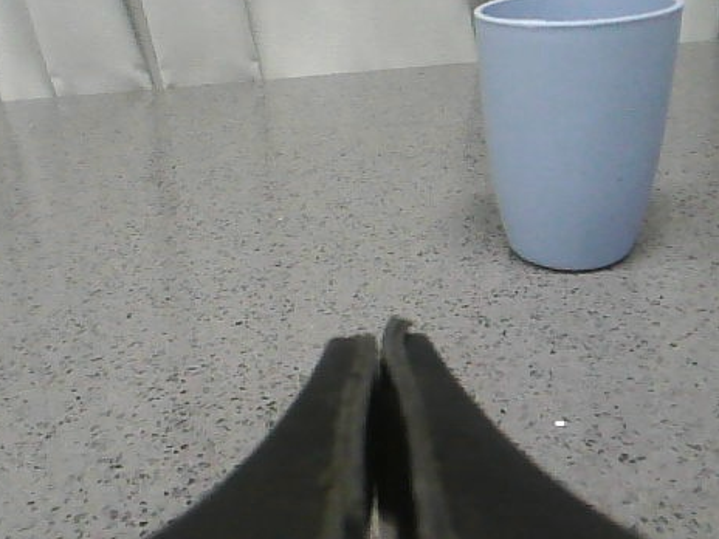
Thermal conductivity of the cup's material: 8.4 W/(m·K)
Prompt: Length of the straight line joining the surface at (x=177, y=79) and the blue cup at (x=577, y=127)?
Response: 46.7 cm

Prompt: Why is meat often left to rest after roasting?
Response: Resting helps the meat hold on to its juices when it is cut.

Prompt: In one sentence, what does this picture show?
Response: It shows a light blue cup on a speckled grey surface, with a gripper's dark fingers in the foreground.

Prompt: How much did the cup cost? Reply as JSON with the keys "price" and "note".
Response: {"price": null, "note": "The price can't be told from the photo."}

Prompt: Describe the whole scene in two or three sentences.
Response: A plain light blue cup stands on a speckled grey surface, toward the upper right. A pale, panelled backdrop runs along the top edge. Dark, blurry gripper fingers reach in from the bottom of the view.

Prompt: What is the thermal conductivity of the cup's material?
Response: The thermal conductivity of the cup's material is 8.4 W/(m·K).

